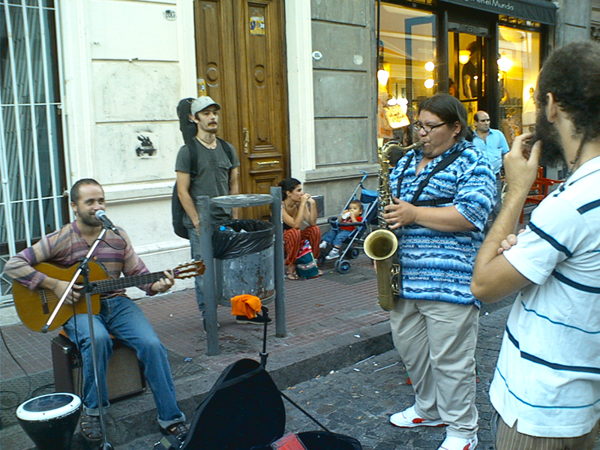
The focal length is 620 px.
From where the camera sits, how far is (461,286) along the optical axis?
3.40 m

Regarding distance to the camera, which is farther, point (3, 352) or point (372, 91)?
point (372, 91)

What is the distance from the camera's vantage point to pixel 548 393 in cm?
177

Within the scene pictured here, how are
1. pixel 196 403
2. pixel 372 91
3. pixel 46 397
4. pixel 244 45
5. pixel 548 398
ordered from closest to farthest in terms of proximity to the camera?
pixel 548 398 < pixel 46 397 < pixel 196 403 < pixel 244 45 < pixel 372 91

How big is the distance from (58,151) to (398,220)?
434cm

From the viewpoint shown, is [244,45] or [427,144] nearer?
[427,144]

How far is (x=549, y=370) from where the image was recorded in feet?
5.81

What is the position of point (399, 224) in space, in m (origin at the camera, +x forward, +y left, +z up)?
(3.42, -0.54, 0.00)

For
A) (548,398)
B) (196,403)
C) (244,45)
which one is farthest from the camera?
(244,45)

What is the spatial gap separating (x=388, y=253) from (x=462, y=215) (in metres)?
0.48

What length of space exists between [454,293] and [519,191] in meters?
1.53

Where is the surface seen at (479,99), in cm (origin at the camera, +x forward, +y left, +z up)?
(1286, -370, 259)

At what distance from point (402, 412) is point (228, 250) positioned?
185cm

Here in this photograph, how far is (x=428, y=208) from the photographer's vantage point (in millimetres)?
3412

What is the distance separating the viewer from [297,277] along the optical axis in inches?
298

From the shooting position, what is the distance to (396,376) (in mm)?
4848

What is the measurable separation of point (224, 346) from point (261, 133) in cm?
381

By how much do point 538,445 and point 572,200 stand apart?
0.71 m

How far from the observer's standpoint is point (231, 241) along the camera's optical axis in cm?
492

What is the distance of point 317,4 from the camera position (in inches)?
334

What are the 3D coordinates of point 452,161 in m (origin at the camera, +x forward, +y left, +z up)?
(3.44, -0.84, 0.35)

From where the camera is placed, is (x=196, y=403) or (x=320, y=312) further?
(x=320, y=312)

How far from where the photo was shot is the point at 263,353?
305 centimetres
